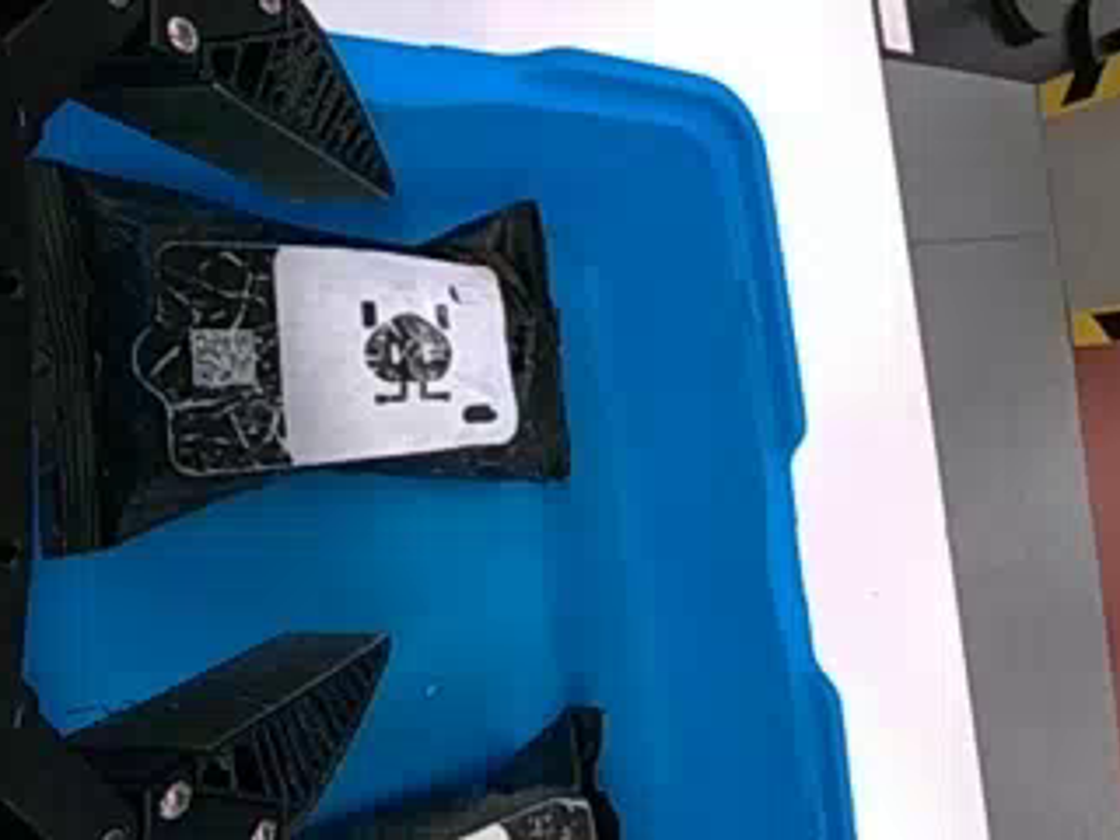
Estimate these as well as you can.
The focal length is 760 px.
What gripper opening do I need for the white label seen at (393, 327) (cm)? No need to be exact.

Around 6 centimetres, I'd say.

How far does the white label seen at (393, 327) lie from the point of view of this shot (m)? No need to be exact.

It's roughly 0.21 metres from the lens.

